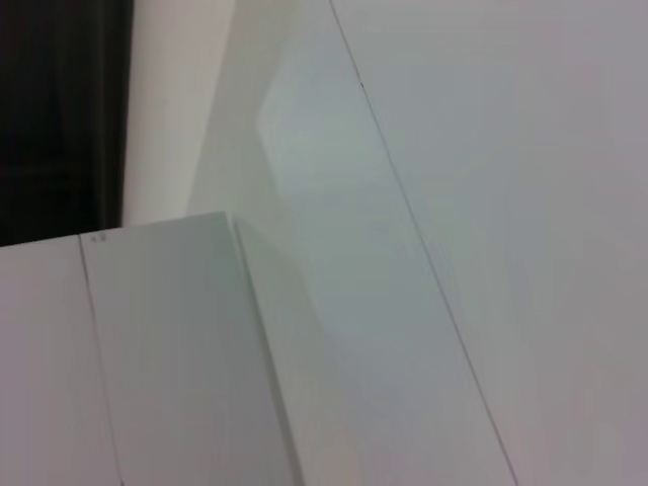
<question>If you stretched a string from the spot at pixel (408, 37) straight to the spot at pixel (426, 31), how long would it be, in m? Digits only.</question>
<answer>0.03</answer>
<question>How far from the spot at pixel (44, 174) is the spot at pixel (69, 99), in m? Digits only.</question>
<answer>0.63</answer>
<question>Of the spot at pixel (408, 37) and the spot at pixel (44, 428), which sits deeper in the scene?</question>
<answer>spot at pixel (44, 428)</answer>
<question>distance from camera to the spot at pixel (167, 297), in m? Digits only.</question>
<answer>1.38</answer>
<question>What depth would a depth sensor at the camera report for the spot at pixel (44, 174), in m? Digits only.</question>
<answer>3.53</answer>
